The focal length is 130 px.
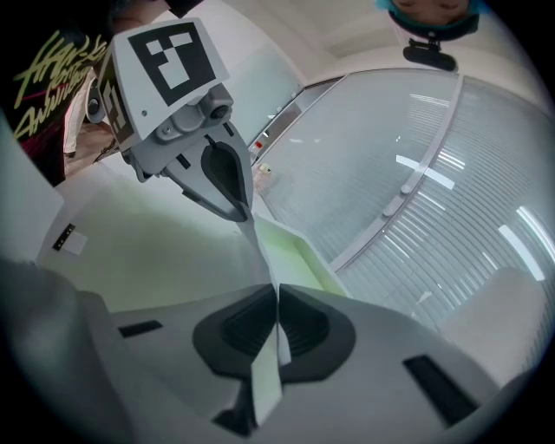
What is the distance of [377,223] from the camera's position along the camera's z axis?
337 mm

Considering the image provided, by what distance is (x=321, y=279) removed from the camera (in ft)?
1.138

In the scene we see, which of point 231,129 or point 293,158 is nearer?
point 231,129

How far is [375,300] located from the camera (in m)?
0.284

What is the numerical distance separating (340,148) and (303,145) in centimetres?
28.6

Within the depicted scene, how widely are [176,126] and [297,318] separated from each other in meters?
0.167

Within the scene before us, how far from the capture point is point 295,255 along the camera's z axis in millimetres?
393

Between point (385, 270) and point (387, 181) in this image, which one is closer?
point (385, 270)

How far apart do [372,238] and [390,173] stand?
0.861 feet

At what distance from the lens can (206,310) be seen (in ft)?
0.189

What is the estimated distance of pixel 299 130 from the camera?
0.887m

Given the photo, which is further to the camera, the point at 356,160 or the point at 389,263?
the point at 356,160

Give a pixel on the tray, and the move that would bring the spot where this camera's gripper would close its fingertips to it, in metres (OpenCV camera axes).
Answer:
[290,252], offset (0.050, 0.037, 0.282)

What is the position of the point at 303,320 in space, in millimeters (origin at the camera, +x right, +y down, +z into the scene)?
(17, 60, 69)

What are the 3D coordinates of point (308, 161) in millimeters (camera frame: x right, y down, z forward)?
(180, -351, 695)

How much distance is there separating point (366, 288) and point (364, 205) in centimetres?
27.3

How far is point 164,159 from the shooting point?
80 mm

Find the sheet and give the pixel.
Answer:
(156, 252)

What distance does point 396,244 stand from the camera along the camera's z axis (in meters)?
0.300
